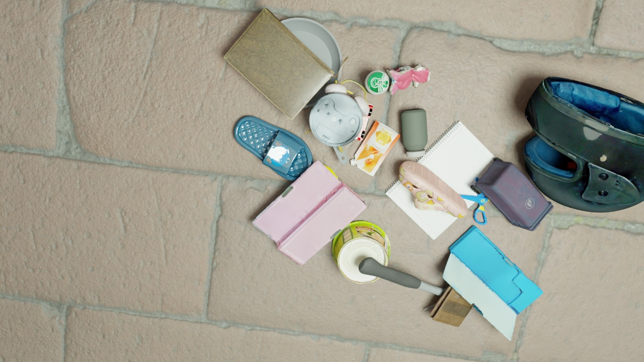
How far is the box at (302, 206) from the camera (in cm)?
111.1
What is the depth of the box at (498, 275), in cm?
114.2
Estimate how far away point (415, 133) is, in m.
1.051
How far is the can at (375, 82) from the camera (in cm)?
104.3
